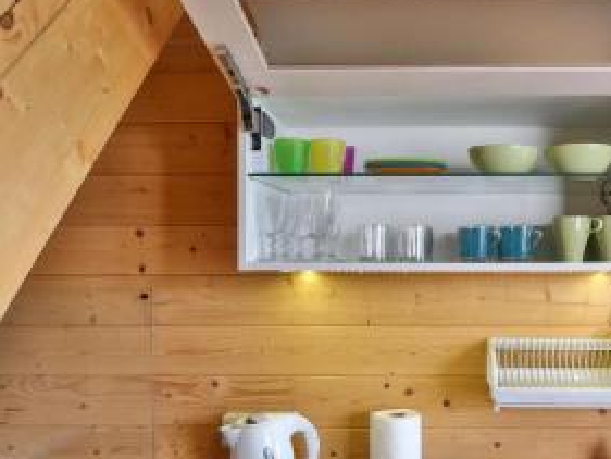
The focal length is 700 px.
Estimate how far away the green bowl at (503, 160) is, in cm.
162.0
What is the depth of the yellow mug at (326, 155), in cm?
164.7
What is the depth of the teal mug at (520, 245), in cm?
169.4
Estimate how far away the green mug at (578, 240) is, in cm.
164.1
